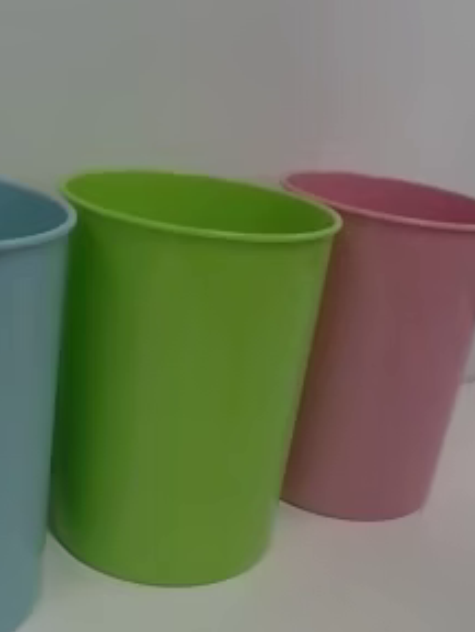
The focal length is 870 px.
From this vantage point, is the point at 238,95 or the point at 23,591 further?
the point at 238,95

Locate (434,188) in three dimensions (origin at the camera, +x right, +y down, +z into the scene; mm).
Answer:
(149, -94, 669)

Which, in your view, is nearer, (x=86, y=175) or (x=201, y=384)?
(x=201, y=384)

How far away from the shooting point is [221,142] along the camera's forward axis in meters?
0.633

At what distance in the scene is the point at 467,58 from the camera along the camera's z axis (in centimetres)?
75.3

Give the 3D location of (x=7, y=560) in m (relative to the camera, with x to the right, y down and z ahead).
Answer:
(-0.116, 0.123, 0.424)

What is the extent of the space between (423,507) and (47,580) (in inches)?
11.25

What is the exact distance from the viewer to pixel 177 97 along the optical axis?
1.965 ft

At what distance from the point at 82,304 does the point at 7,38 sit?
16.8 centimetres

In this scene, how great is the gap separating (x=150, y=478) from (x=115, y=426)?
36mm

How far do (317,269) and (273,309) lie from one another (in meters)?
0.037

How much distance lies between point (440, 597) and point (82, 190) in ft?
1.115

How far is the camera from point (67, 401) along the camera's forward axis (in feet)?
1.631

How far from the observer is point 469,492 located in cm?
66.2

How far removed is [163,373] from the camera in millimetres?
460

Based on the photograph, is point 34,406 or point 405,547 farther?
point 405,547

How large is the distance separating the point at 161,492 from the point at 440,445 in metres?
0.270

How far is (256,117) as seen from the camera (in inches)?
25.42

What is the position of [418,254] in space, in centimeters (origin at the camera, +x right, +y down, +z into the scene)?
(11.3, -3.7, 54.8)

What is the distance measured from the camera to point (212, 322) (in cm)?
45.2

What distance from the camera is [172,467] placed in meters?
0.479
